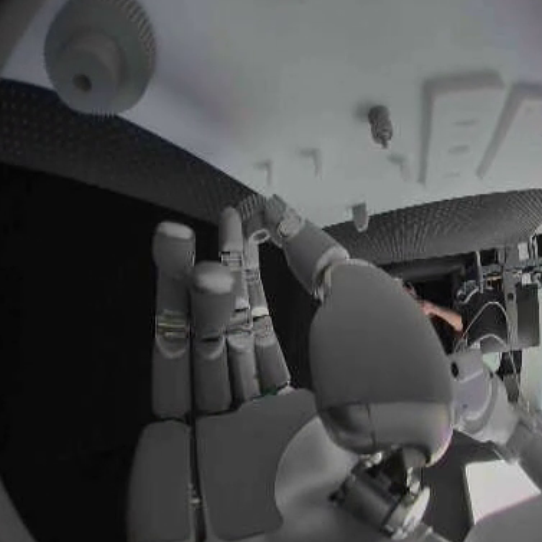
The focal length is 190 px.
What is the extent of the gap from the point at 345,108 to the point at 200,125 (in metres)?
0.10

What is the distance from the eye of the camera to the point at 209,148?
0.452 feet

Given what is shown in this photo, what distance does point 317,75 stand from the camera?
8.3cm

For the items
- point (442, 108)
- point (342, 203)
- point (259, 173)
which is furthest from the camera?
point (342, 203)

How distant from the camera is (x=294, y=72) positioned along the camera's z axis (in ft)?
0.27

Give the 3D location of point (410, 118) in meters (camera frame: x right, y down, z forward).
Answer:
(0.090, -0.084, 0.094)

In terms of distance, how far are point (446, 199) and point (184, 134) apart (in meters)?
0.29

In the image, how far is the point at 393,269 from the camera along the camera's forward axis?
4.027 ft

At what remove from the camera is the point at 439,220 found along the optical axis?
24.4 centimetres

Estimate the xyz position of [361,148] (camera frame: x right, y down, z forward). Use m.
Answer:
(0.070, -0.079, 0.132)

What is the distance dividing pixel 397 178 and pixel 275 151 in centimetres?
12.4

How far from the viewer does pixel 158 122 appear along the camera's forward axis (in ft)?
0.35

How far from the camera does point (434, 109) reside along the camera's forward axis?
0.07 m

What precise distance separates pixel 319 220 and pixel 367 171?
0.12 m

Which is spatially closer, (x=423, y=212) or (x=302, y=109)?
(x=302, y=109)

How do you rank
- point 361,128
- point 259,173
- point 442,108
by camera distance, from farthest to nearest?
point 259,173 > point 361,128 > point 442,108

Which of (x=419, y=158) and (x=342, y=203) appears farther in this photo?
(x=342, y=203)

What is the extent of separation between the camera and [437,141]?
0.314ft

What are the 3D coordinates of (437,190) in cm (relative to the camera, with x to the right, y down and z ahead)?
(18.9, -7.8, 16.4)

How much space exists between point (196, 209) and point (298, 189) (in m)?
0.13

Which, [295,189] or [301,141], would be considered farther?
[295,189]

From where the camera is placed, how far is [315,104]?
100mm
